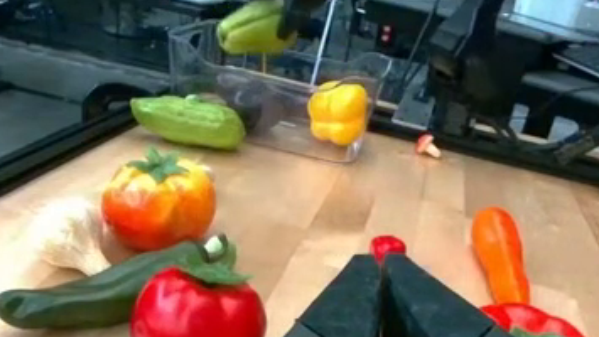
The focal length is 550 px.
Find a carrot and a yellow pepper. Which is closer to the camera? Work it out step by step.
Carrot: at (495, 230), depth ≈ 47.4 cm
Yellow pepper: at (341, 98), depth ≈ 62.0 cm
Compare the depths: 47.4 < 62.0
Answer: carrot
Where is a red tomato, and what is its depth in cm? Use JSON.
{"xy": [198, 322], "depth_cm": 27.9}
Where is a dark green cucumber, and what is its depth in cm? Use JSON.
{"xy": [90, 302], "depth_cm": 31.8}
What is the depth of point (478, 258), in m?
0.483
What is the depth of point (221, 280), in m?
0.294
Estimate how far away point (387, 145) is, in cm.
73.0
